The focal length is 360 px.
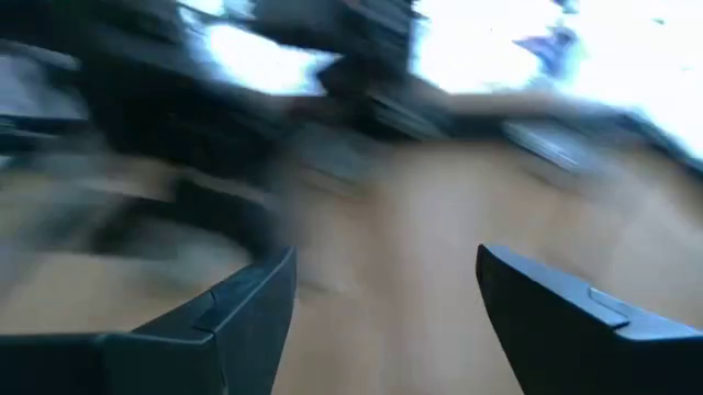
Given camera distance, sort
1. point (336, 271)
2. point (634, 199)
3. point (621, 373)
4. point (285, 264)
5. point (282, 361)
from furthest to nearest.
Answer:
point (634, 199), point (336, 271), point (282, 361), point (285, 264), point (621, 373)

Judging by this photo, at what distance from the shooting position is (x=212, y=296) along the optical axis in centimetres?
7.0

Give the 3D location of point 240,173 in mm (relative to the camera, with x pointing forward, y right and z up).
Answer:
(182, -60, 12)

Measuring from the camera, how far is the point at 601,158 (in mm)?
434

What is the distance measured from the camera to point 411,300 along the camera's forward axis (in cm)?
30.5

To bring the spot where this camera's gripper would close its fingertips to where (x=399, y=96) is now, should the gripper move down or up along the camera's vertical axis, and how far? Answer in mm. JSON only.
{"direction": "up", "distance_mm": 151}

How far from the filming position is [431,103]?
0.499 metres

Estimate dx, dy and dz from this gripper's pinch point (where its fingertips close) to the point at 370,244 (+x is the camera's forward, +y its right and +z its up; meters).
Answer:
(0.242, 0.002, -0.027)

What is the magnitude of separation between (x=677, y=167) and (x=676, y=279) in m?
0.181

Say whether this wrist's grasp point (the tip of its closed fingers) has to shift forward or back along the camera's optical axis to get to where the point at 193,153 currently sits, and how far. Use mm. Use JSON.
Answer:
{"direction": "forward", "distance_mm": 64}

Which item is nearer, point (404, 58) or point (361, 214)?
point (361, 214)

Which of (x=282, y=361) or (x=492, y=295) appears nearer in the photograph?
(x=492, y=295)

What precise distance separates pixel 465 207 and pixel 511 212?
0.047 metres

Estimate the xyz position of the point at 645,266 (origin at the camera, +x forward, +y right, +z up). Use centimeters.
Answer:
(31.7, 25.8, -6.1)

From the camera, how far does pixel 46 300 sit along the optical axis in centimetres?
31.9

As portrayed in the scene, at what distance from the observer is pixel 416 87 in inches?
19.59

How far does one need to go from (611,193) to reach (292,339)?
0.365 metres

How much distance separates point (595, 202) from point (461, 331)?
0.222m

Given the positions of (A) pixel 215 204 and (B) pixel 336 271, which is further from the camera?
(B) pixel 336 271

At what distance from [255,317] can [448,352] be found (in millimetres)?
236

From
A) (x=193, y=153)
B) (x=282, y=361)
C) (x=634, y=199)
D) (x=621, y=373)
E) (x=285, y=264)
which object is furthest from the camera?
(x=634, y=199)

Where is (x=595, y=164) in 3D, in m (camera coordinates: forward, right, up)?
(0.422, 0.283, 0.041)

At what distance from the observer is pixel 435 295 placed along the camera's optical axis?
307 millimetres

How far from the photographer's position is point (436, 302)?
302mm

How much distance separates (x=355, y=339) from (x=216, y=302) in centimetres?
23.4

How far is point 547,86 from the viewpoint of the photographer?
54.7 cm

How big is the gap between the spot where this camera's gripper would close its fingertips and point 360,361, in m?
0.191
